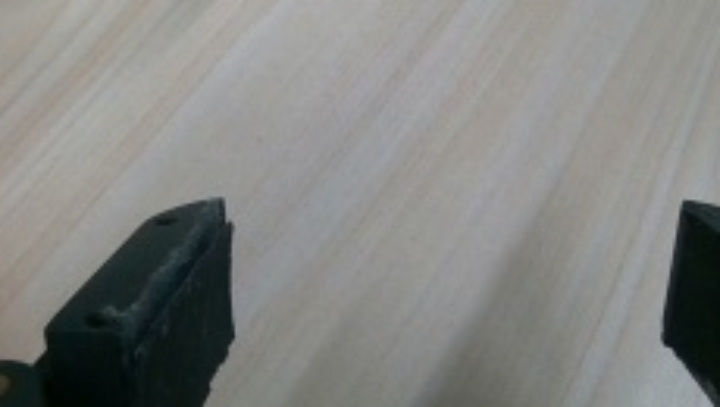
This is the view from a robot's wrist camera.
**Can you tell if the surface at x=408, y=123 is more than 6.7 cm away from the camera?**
yes

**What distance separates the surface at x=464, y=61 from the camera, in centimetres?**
16.5 cm

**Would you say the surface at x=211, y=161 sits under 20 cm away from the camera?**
yes

